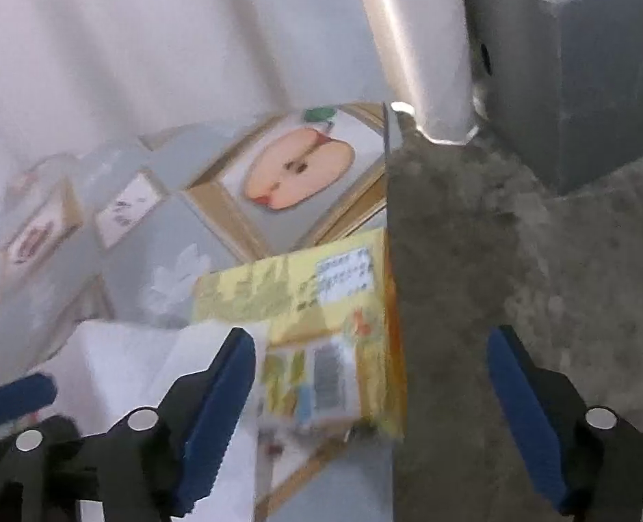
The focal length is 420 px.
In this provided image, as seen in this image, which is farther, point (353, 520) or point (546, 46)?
point (546, 46)

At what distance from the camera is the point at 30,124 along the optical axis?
1002mm

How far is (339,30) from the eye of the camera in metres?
0.793

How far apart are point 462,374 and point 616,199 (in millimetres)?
439

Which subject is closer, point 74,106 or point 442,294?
point 442,294

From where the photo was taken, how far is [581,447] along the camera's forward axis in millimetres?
63

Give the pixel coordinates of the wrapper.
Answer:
(321,321)

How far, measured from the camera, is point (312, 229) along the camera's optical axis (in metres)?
0.191

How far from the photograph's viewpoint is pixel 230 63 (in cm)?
92.3

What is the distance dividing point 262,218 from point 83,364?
0.399ft

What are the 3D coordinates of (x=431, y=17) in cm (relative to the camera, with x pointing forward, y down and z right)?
(71.9, -47.7, 20.5)

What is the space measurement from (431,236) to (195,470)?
0.709 m

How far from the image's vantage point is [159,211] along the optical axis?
0.814 ft

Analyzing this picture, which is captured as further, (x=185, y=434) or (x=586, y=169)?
(x=586, y=169)

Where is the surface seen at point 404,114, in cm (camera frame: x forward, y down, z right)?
(98.0, -35.6, 19.7)

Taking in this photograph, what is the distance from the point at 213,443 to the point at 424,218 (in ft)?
2.398

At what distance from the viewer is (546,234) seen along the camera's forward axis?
2.150ft

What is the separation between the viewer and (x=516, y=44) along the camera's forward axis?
57.7 cm
